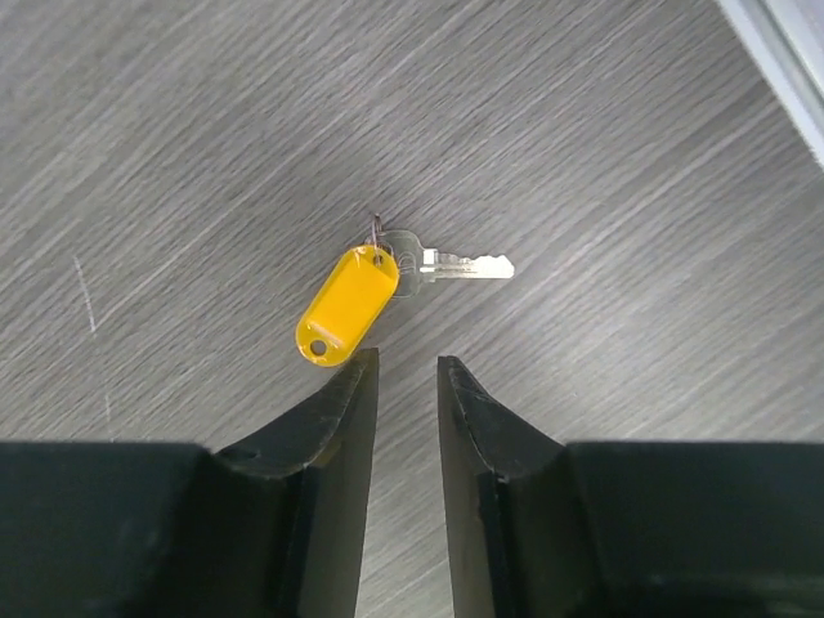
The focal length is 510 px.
How long is the yellow tag from one end to the other, in inches? Tell me briefly. -> Tip to tip, the yellow tag measures about 1.8 inches.
Would the yellow tag make it through a 2 inches-wide passage? True or false? -> true
What is the distance between the camera and the yellow tag, in inches? Tell me briefly. -> The yellow tag lies at roughly 6.9 inches from the camera.
